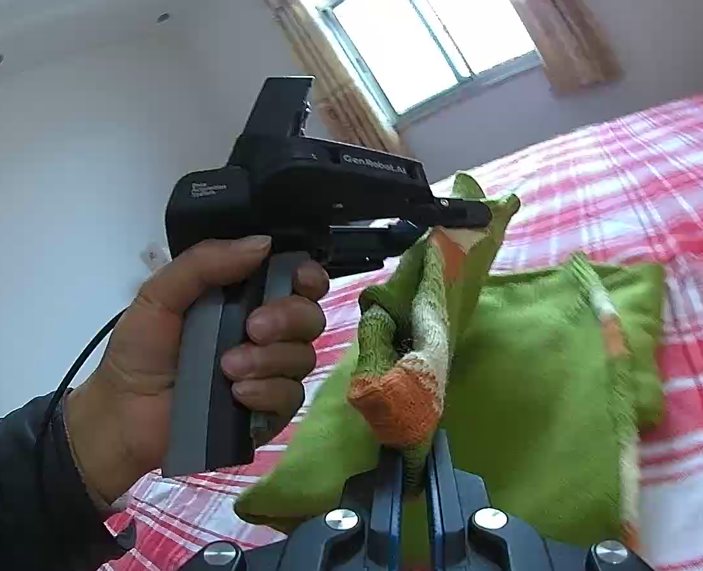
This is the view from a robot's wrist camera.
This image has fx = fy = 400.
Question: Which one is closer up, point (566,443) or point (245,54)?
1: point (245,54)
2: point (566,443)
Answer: 2

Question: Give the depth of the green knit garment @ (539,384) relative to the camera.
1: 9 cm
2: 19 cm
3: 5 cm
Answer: 2

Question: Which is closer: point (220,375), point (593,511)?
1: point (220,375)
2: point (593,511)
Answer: 2

